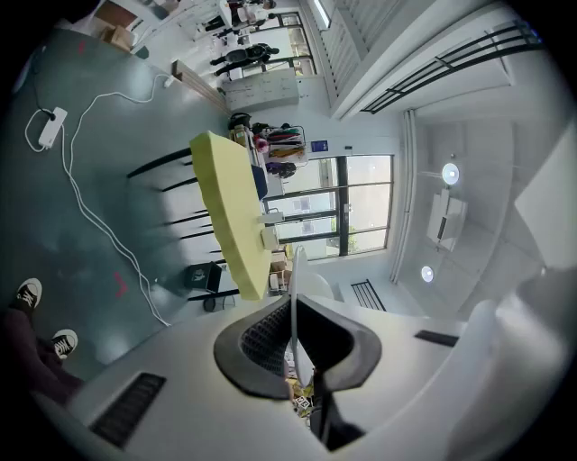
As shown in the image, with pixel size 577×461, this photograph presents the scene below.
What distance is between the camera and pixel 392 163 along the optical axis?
3694 mm

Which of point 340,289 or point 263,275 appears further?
point 340,289

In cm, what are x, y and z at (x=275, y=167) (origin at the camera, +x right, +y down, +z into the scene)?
(-37.5, -158.4, 324.1)

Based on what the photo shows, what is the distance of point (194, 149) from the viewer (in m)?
0.558

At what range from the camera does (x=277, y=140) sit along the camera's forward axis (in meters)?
2.877

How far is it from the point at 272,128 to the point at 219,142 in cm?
293.8

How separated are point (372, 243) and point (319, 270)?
239.0 cm

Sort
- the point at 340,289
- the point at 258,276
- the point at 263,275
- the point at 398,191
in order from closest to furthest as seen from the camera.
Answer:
the point at 258,276 → the point at 263,275 → the point at 398,191 → the point at 340,289

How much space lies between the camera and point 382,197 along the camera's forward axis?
4199mm

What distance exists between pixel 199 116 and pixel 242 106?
192.6 cm

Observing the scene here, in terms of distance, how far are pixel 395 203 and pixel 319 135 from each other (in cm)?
345.1

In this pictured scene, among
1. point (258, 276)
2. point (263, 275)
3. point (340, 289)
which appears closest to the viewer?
point (258, 276)

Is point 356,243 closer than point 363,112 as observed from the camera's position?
No

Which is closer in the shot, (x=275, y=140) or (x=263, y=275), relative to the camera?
(x=263, y=275)

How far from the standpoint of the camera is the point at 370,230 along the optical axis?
4.666m

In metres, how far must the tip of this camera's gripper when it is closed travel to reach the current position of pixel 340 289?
5.784

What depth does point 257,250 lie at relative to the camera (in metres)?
1.117

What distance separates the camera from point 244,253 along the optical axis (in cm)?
85.6

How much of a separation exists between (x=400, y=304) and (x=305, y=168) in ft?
19.564

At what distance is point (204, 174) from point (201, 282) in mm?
906

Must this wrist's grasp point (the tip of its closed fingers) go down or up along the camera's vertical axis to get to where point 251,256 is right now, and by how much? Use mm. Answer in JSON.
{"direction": "down", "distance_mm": 139}

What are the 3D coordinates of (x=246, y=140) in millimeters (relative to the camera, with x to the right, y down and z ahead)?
(-845, -1724, 2300)

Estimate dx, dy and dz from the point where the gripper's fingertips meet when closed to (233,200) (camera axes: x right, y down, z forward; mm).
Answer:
(-356, -236, 688)

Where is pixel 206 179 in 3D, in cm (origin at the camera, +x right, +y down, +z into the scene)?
(-43.5, -26.0, 61.6)

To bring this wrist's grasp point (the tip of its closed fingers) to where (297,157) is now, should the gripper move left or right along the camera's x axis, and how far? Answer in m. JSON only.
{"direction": "right", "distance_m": 0.183}

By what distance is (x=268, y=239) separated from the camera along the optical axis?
4.119 feet

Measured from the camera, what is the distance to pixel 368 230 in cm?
466.8
